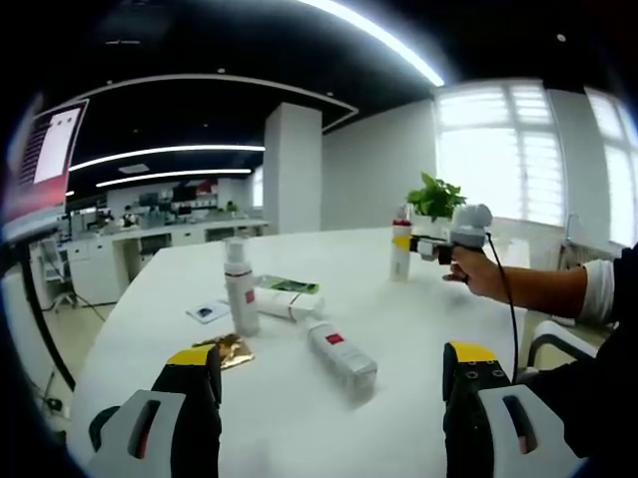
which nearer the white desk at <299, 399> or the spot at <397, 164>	white desk at <299, 399>
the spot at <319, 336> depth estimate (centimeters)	20
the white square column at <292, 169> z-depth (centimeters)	292
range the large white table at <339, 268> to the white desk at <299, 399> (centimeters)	41
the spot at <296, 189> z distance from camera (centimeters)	298
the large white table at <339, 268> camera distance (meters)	0.54
